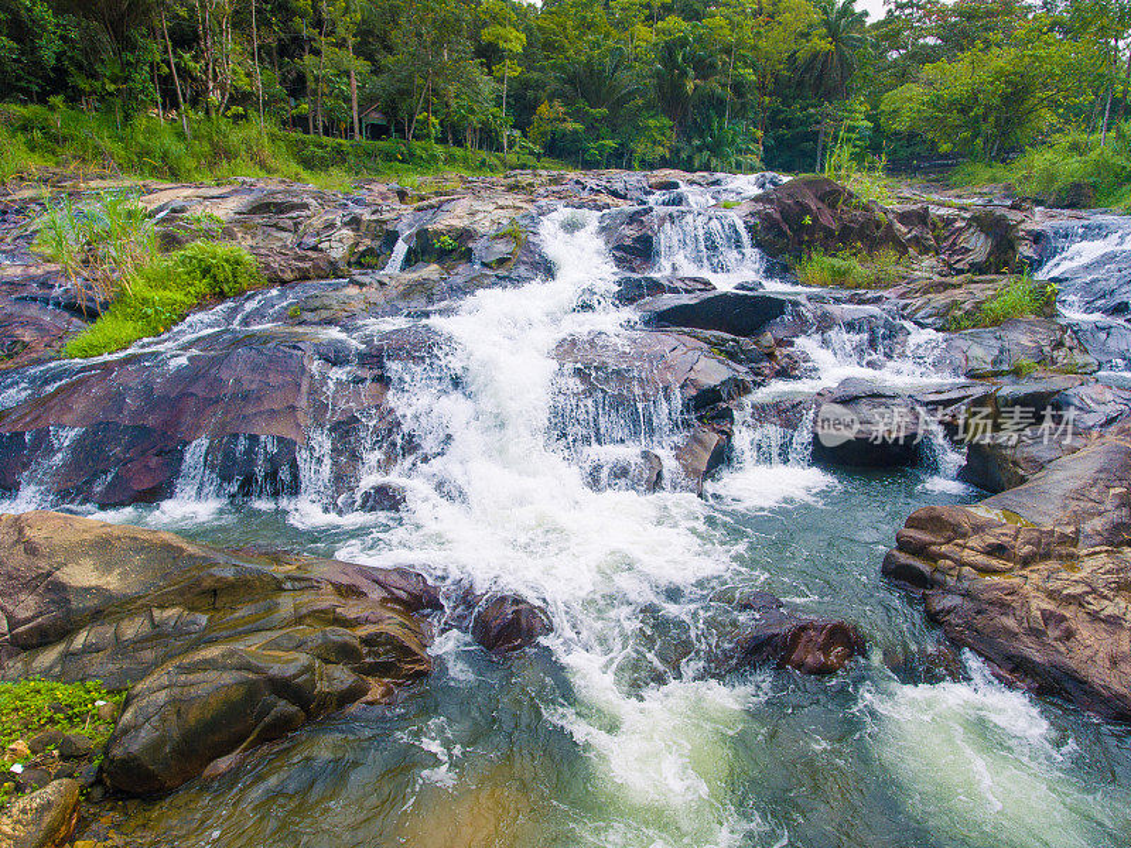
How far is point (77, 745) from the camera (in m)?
3.117
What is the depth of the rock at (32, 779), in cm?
288.5
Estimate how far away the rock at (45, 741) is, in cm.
310.4
